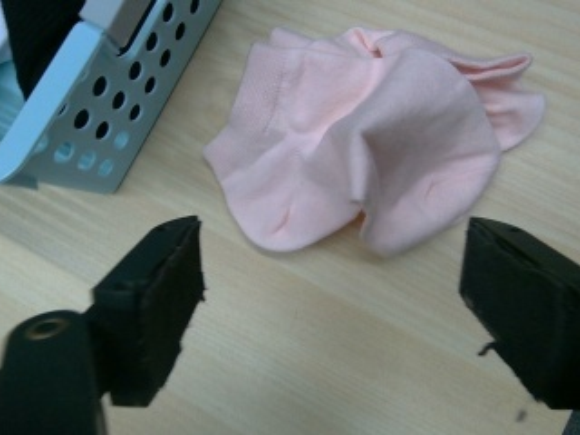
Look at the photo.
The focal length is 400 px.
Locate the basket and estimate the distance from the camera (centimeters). (57, 100), 13 cm
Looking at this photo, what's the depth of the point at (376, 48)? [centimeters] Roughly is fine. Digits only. 20
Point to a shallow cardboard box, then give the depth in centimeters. shallow cardboard box not found
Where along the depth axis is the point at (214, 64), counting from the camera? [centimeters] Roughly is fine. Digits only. 21
